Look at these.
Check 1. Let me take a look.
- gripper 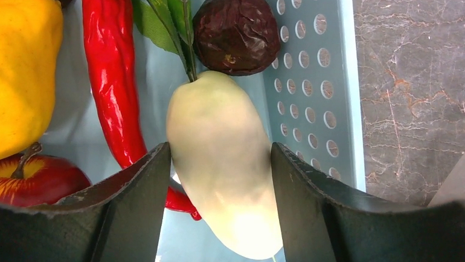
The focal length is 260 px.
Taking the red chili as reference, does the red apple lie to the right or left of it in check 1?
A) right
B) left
B
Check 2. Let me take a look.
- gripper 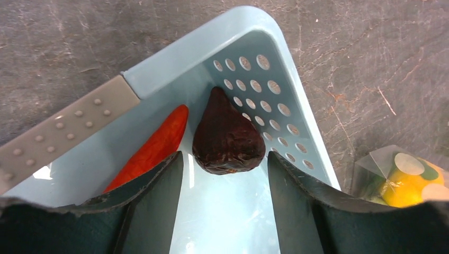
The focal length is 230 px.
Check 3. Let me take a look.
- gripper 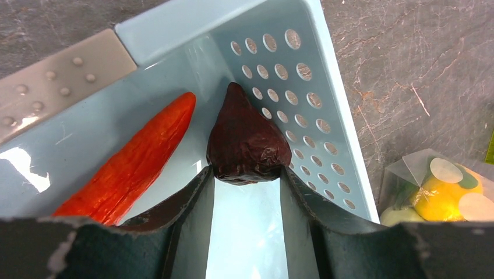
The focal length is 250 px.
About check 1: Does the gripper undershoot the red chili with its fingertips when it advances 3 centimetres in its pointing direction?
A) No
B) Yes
B
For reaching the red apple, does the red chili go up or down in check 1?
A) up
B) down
B
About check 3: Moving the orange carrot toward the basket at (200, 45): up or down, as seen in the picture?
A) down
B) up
B
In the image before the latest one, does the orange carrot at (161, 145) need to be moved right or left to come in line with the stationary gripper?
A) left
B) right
B
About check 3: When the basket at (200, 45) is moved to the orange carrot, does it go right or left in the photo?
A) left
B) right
A
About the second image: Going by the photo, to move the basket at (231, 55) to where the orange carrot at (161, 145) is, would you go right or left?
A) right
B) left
B
